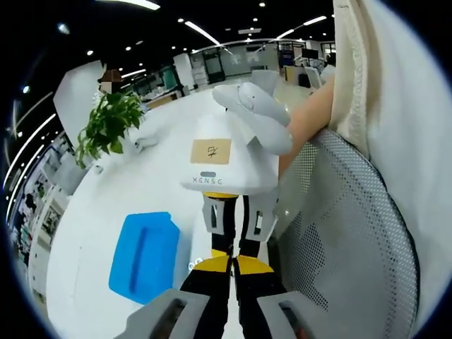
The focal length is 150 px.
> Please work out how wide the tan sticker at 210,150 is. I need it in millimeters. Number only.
14
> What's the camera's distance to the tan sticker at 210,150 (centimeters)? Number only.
8.0
